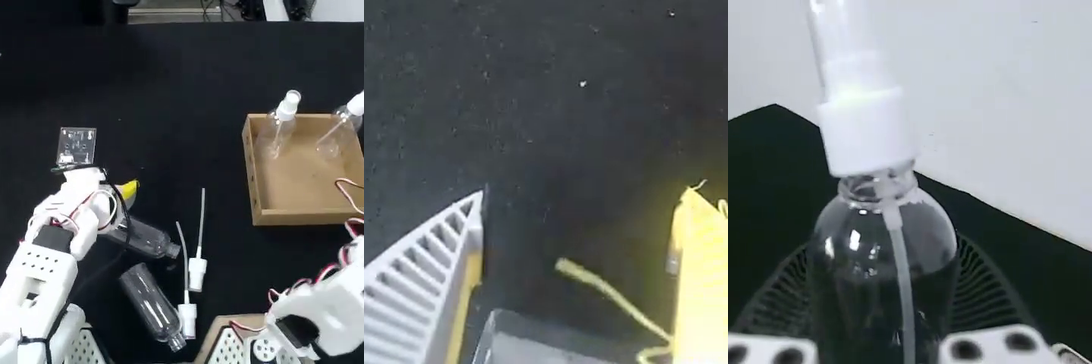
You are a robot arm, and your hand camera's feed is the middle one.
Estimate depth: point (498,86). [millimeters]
Looks like 203 millimeters.
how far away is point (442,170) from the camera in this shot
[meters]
Point (442,170) sits about 0.192 meters away.
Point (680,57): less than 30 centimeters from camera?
yes
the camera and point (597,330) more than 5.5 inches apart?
yes
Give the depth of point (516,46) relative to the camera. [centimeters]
Estimated at 20.8 centimeters.
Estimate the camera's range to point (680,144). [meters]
Somewhere near 0.205 meters.
